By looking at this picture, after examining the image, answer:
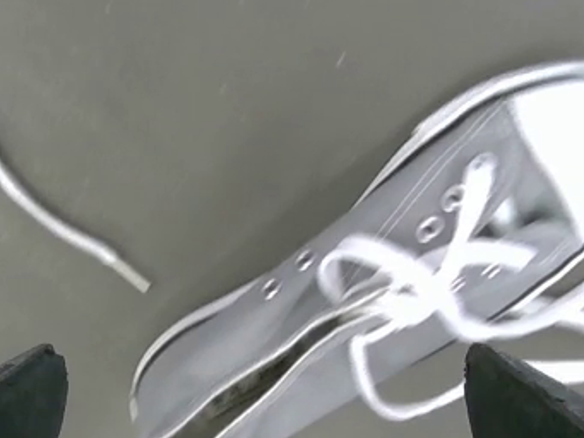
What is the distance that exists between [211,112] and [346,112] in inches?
2.35

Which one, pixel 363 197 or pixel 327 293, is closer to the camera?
pixel 327 293

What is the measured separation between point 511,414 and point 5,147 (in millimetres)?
241

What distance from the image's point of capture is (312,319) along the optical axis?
0.25 metres

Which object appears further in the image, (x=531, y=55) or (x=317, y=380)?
(x=531, y=55)

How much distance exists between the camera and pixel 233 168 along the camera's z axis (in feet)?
0.98

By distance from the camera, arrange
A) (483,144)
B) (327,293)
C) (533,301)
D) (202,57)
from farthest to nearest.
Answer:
(533,301) → (202,57) → (483,144) → (327,293)

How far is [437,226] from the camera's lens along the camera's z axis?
0.26 meters

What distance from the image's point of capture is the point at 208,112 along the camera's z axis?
0.30 m

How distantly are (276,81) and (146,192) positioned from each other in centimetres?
7.5

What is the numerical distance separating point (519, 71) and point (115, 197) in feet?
0.62

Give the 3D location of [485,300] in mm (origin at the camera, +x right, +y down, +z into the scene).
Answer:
(75, 32, 259)

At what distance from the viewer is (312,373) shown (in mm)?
252

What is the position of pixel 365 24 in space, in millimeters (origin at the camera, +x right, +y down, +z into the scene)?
(32, -84, 301)

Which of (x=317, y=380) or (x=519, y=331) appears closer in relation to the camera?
(x=317, y=380)

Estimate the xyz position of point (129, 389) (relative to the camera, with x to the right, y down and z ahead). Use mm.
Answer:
(-75, 79, 303)

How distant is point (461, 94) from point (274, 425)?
0.17 meters

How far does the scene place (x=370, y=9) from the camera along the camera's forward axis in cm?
30.0

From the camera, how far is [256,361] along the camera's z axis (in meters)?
0.25

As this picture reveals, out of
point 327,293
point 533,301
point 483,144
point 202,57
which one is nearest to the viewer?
point 327,293

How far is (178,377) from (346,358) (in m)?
0.06

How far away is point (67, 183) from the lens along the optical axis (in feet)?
0.95

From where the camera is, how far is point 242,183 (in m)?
0.30
